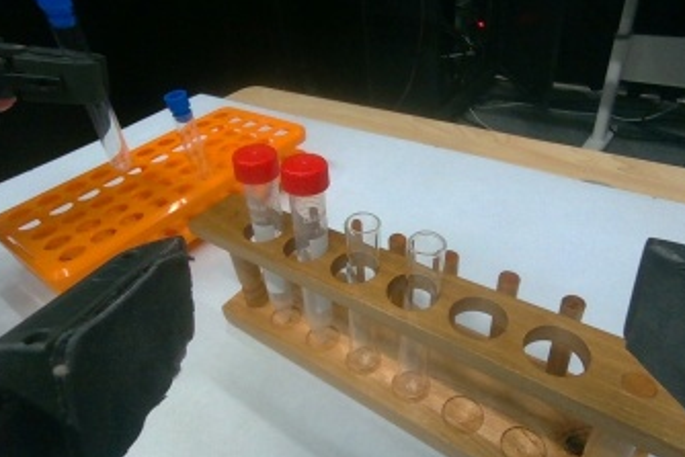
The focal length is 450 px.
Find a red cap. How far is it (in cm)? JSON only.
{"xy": [304, 167], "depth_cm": 19.0}
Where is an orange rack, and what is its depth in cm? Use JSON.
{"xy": [113, 210], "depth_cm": 34.2}
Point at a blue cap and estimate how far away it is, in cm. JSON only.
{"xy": [60, 21], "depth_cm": 23.9}
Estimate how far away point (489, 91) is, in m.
2.13
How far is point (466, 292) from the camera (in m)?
0.18
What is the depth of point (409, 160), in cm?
44.7
